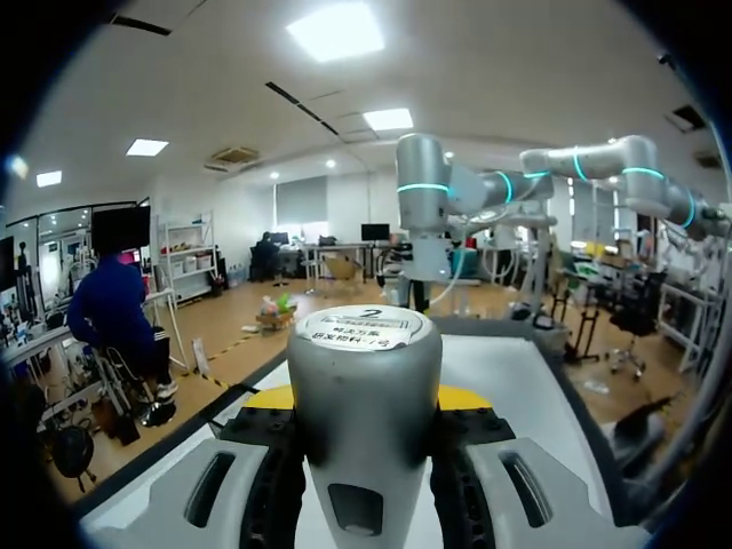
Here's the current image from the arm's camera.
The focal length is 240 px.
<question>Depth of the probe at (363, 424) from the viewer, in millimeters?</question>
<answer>The camera is 63 millimeters from the probe at (363, 424).</answer>
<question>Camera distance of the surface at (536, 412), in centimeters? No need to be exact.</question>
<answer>Roughly 29 centimeters from the viewpoint.</answer>
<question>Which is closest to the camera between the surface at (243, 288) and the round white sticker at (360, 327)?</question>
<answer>The round white sticker at (360, 327), I think.</answer>
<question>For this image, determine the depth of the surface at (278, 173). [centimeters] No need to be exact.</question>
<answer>Around 462 centimeters.</answer>
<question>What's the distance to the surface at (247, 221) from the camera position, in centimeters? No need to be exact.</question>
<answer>Approximately 506 centimeters.</answer>
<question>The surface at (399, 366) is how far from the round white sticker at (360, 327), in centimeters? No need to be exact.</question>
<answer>About 2 centimeters, straight-line.</answer>
